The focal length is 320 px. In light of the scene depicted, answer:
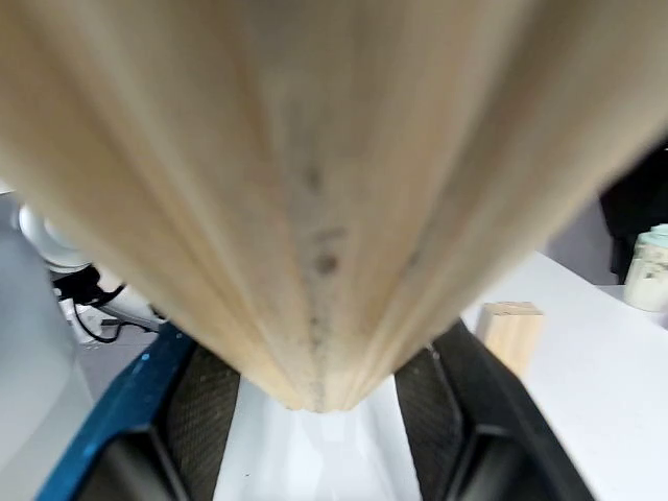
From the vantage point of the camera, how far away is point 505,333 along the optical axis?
0.740 feet

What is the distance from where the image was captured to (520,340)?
22.6 centimetres

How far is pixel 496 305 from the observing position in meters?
0.242

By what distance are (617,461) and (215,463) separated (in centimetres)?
45.5

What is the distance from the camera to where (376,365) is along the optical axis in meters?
0.068

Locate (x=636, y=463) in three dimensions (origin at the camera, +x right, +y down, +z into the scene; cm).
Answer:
(33.0, 21.0, 33.1)

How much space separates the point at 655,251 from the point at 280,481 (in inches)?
28.19

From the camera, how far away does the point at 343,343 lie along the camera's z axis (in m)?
0.065

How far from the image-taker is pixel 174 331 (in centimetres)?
6.1

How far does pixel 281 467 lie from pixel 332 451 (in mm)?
59

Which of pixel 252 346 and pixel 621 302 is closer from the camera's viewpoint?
pixel 252 346

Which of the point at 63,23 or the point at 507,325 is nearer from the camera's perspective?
the point at 63,23

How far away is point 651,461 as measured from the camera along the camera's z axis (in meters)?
0.330

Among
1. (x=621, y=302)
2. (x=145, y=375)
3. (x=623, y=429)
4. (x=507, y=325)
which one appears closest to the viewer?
(x=145, y=375)

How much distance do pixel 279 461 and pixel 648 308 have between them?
70.5cm

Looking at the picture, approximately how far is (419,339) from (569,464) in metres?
0.031

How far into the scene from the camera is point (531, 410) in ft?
0.193

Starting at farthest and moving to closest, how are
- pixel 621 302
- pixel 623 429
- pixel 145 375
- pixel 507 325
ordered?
pixel 621 302 > pixel 623 429 > pixel 507 325 > pixel 145 375

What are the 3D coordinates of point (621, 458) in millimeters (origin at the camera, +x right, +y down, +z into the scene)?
(318, 207, 337)

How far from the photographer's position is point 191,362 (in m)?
0.061

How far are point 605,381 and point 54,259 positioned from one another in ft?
2.178

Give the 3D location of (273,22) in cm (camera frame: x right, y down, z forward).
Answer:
(-1.1, -5.0, 6.5)

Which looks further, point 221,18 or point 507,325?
point 507,325
